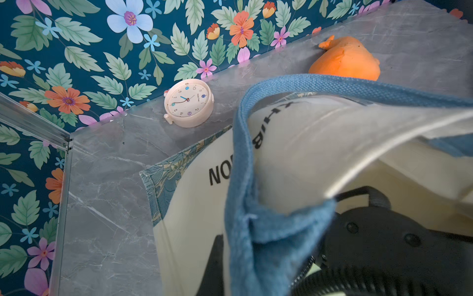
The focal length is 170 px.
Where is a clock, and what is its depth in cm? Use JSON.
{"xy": [189, 97], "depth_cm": 43.6}
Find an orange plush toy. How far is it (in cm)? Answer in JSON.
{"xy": [347, 60], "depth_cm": 32.8}
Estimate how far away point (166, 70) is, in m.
0.46
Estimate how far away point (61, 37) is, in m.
0.34
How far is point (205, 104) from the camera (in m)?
0.42
